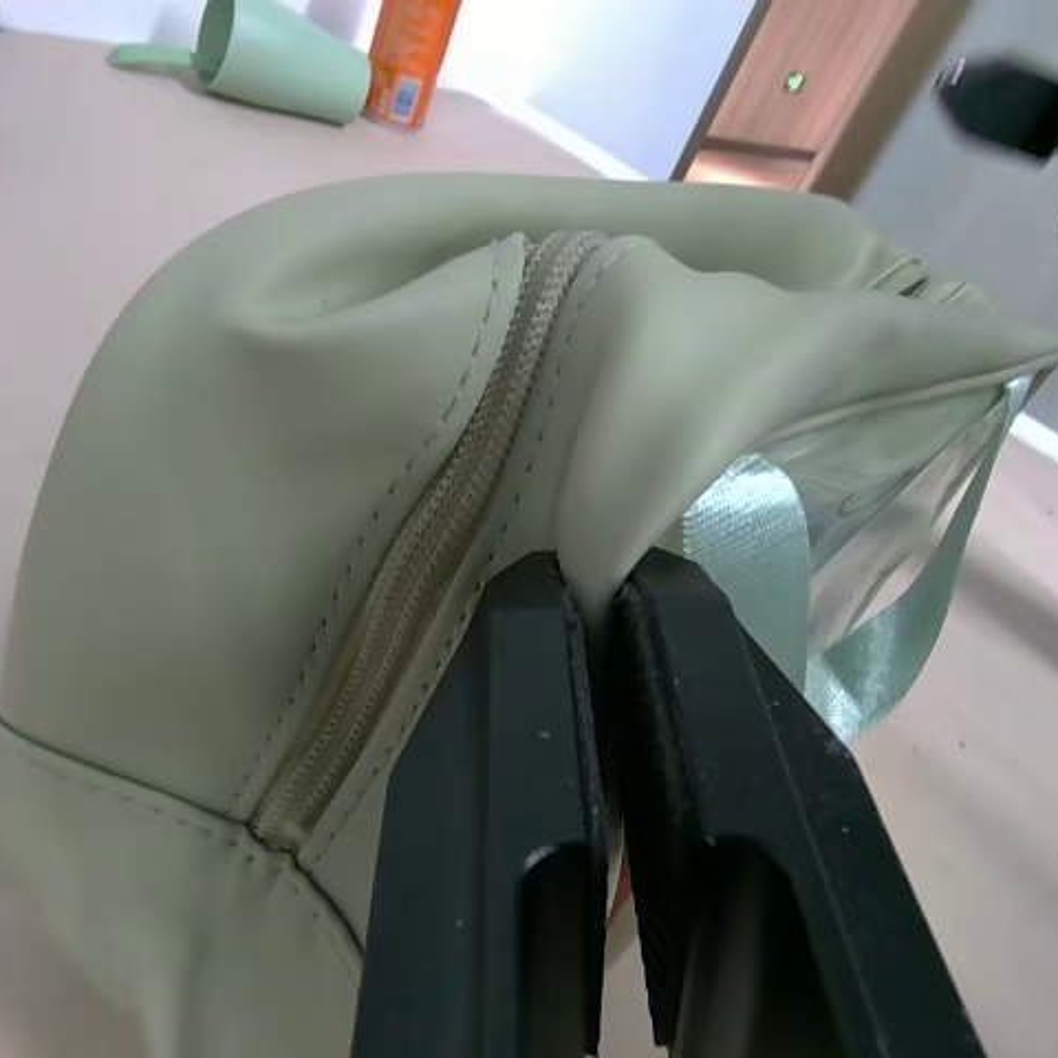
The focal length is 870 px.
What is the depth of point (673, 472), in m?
0.088
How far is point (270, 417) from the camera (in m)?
0.103
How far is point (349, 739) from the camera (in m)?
0.106
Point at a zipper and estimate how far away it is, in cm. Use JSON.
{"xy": [422, 563], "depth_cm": 10.3}
